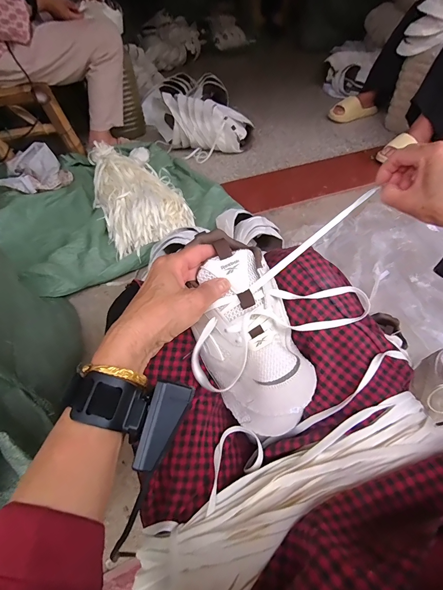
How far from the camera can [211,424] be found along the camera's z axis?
340mm

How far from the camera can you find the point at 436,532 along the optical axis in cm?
20.0

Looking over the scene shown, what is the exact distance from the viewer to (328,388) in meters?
0.342

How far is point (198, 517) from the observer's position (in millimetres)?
291

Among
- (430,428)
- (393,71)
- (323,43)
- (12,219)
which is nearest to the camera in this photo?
(430,428)

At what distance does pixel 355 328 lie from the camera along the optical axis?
1.156 ft

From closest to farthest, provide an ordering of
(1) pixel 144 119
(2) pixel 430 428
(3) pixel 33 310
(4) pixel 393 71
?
(2) pixel 430 428 → (3) pixel 33 310 → (4) pixel 393 71 → (1) pixel 144 119

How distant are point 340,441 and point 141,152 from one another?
120.3 centimetres

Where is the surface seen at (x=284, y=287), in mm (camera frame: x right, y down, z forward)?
(78, -10, 384)

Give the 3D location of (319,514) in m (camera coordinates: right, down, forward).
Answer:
(0.077, 0.172, 0.243)

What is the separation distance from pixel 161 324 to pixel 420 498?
0.256 meters

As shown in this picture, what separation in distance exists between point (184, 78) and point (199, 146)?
0.520 metres

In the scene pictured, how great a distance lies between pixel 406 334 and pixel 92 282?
820mm

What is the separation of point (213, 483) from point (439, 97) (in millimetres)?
1381

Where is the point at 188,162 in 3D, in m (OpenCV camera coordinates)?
(-0.134, -0.539, 1.253)

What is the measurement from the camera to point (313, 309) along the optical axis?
36.1 centimetres

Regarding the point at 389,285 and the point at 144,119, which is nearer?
the point at 389,285

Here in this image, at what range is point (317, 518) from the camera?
0.238 m

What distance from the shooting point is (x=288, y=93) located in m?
1.660

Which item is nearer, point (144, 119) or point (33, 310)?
point (33, 310)

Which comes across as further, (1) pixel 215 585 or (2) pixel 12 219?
(2) pixel 12 219

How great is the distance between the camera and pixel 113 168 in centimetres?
103.9

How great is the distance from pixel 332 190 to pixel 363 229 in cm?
21.4
